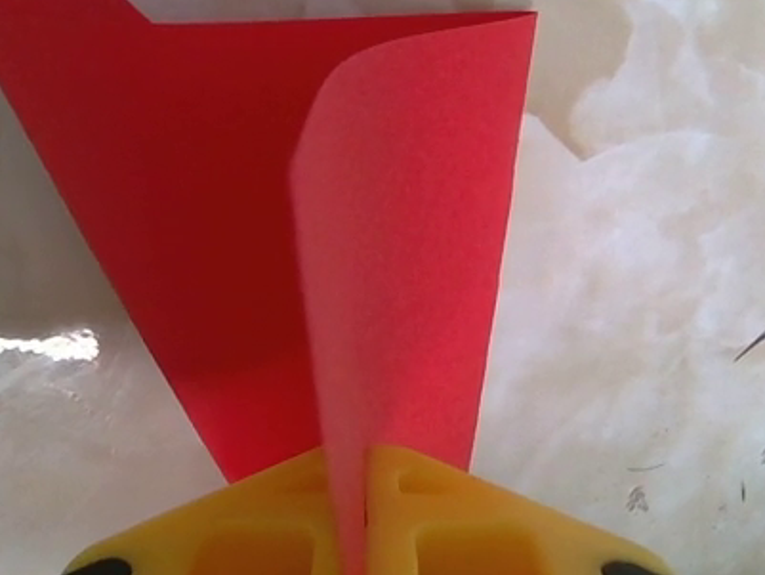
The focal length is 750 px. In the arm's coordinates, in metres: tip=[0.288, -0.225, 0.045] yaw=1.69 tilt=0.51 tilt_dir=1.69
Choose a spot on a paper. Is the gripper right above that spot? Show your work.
Paper: pixel (287, 190)
Going straight down, the gripper lands at: (286, 368)
Offset right in the image ≈ 0.002 m
Offset up in the image ≈ 0.028 m
Image right, in the arm's axes = (cos(yaw), sin(yaw)) = (cos(1.69), sin(1.69)) = (-0.119, 0.993)
Image up, in the arm's axes = (-sin(yaw), cos(yaw)) = (-0.993, -0.119)
Move = offset right × image right + offset up × image up = 0.002 × (-0.119, 0.993) + 0.028 × (-0.993, -0.119) = (-0.028, -0.001) m
Target = tip + move = (0.288, -0.225) + (-0.028, -0.001) = (0.260, -0.226) m
Distance to move = √((-0.028)² + (-0.001)²) = 0.028 m
Lined up (within 0.02 m)? 0.028 ≥ 0.02, so no
